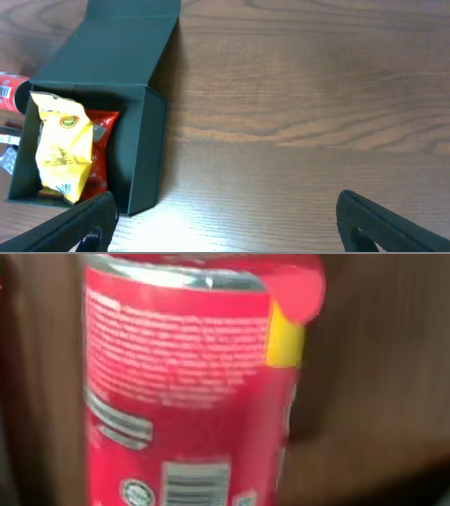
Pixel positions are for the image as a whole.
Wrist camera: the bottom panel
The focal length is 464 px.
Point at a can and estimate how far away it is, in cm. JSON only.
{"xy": [185, 415], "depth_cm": 12.1}
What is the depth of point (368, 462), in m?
0.237
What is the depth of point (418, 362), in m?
0.221
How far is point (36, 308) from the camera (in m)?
0.166
